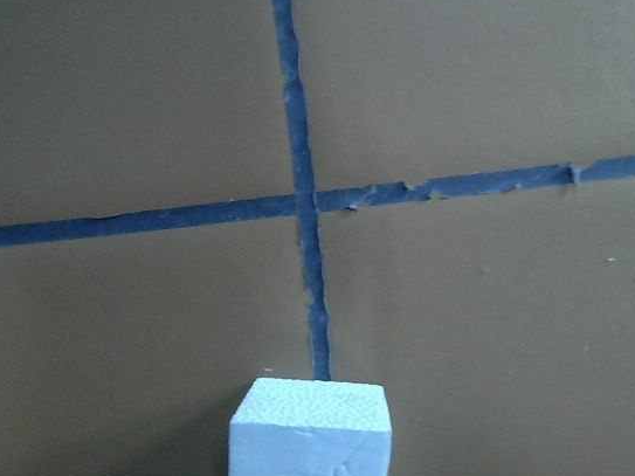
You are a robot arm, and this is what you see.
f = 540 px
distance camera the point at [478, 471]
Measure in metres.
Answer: It's 0.255 metres away.
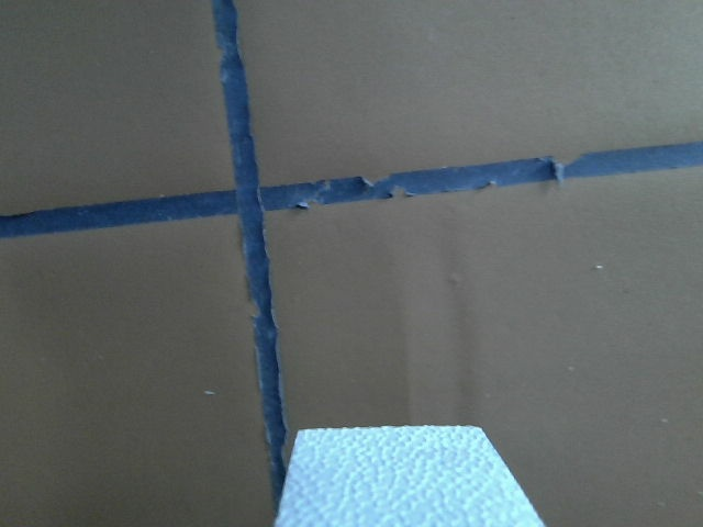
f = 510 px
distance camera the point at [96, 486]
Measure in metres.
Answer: It's 0.211 metres away.
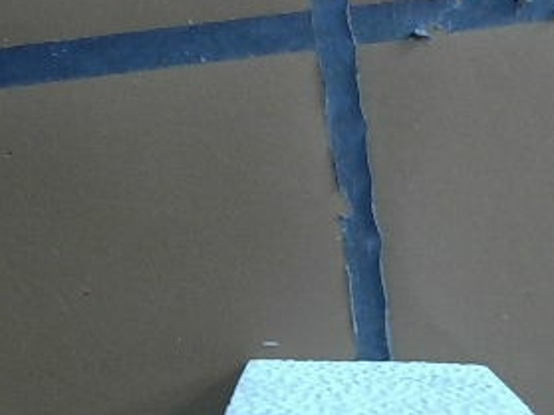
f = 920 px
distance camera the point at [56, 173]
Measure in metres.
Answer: It's 0.233 metres away.
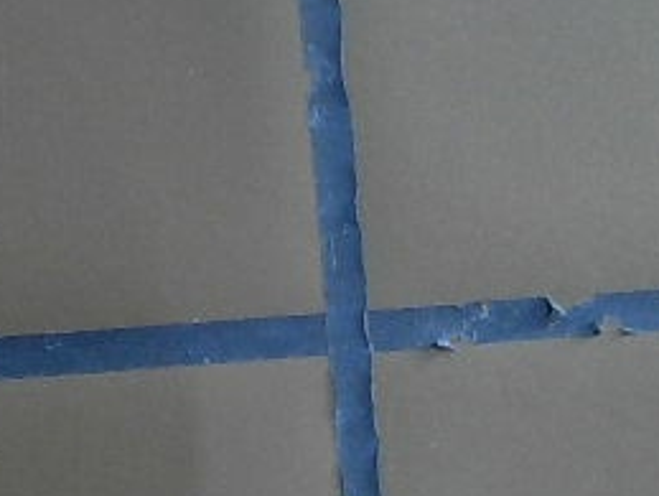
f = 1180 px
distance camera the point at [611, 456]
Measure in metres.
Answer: It's 0.277 metres away.
